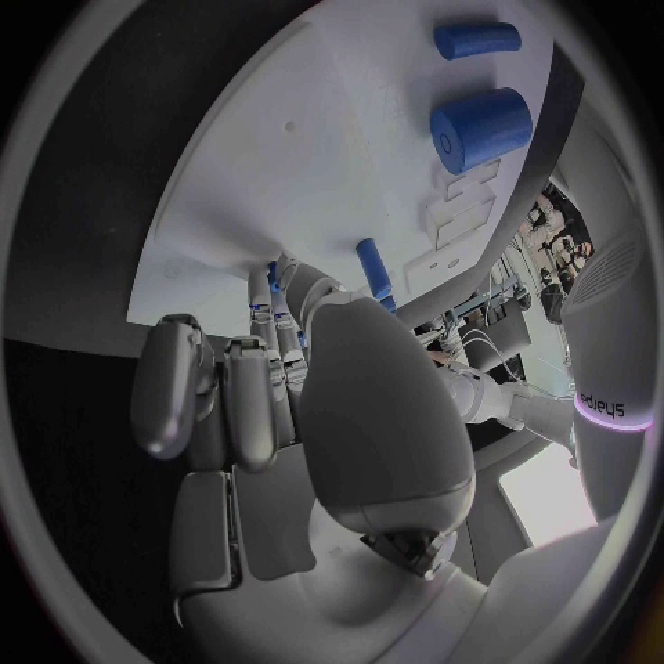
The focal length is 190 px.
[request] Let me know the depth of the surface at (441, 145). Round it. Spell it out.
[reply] eight centimetres
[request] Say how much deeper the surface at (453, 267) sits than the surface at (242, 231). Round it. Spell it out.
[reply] sixteen centimetres
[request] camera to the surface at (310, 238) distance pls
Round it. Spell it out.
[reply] fourteen centimetres
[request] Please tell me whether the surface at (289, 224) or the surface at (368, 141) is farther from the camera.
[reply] the surface at (289, 224)
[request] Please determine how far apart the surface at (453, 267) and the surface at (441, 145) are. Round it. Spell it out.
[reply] twenty-four centimetres
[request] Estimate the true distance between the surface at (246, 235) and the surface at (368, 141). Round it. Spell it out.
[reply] nine centimetres
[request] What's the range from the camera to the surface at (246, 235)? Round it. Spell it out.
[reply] eleven centimetres
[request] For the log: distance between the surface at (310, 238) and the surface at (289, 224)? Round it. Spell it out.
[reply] two centimetres
